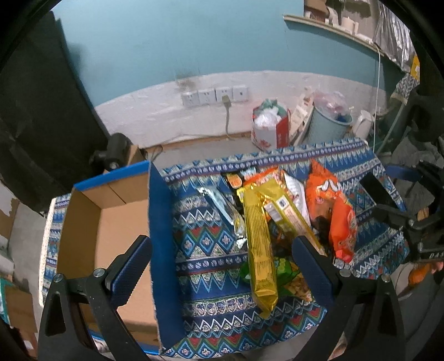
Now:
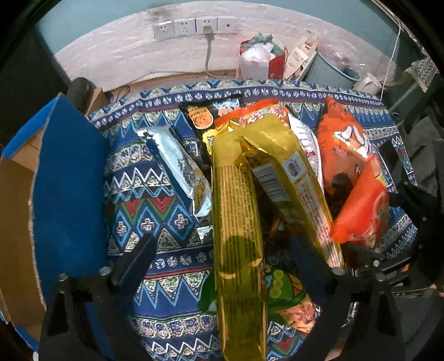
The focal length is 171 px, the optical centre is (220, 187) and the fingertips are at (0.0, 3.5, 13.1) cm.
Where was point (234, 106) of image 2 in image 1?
[253, 173]
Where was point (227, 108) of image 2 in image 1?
[249, 174]
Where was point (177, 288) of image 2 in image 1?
[223, 278]
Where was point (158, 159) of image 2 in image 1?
[212, 205]
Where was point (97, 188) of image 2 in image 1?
[169, 222]
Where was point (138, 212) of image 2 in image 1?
[200, 234]
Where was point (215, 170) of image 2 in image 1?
[246, 208]
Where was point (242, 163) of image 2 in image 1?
[258, 204]
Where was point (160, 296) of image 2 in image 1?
[213, 283]
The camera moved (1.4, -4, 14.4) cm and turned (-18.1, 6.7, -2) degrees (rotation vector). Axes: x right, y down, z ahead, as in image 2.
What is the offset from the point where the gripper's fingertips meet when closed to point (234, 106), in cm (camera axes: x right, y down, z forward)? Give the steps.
In image 1: (253, 173)
Lens distortion: too large to triangulate
Depth ≈ 19.6 cm
Right of the camera ≈ 1.7 cm
Down from the camera ≈ -10.1 cm
Offset = (right, down, depth) - fingertips = (1.7, -10.1, 19.6) - (0.0, 3.5, 13.1) = (1.7, -13.6, 6.5) cm
Would the fingertips close on that exact spot? no
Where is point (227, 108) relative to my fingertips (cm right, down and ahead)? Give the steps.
In image 1: (249, 174)
Lens distortion: too large to triangulate
Depth ≈ 19.2 cm
Right of the camera ≈ 0.8 cm
Down from the camera ≈ -9.6 cm
Offset = (right, down, depth) - fingertips = (0.8, -9.6, 19.2) - (0.0, 3.5, 13.1) = (0.8, -13.1, 6.1) cm
Would the fingertips close on that exact spot? no
